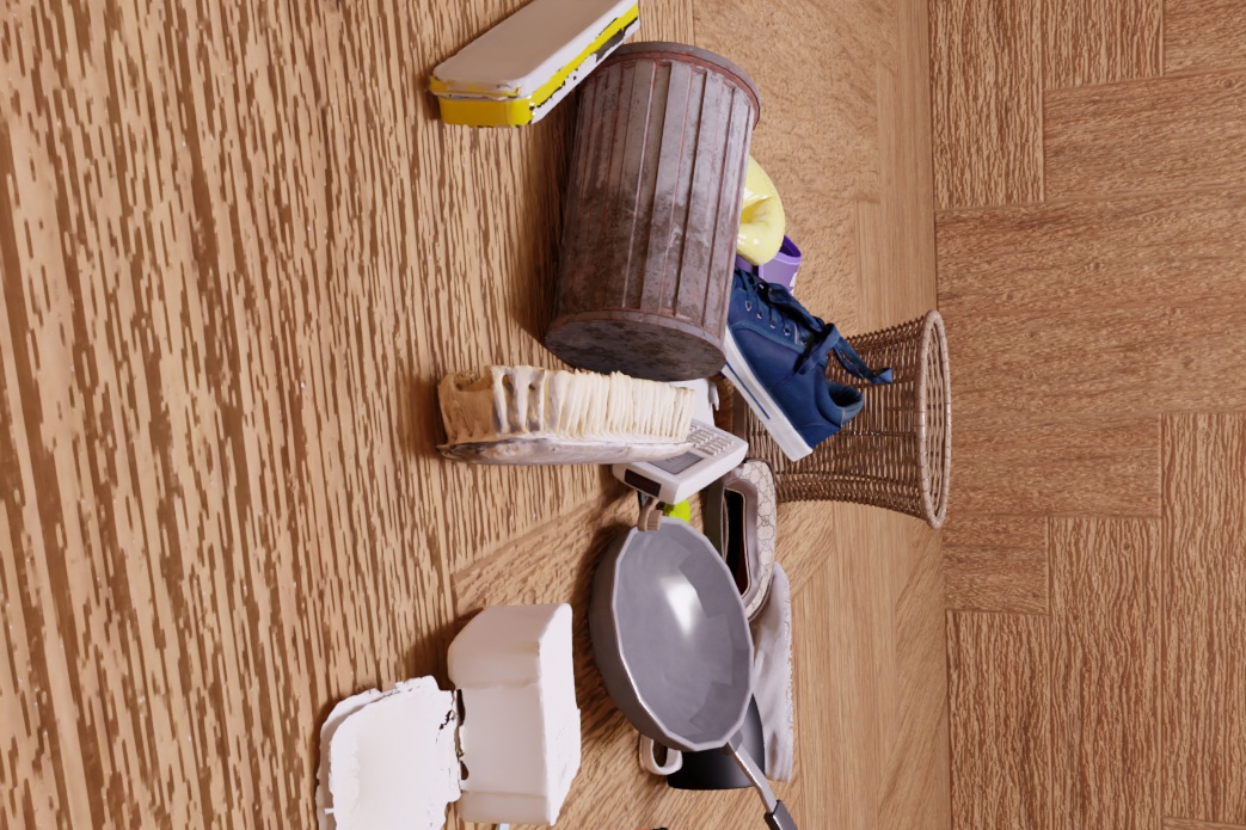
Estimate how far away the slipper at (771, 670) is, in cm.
106.3
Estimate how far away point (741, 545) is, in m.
0.987
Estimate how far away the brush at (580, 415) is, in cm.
69.7
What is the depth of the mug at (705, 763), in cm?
92.2
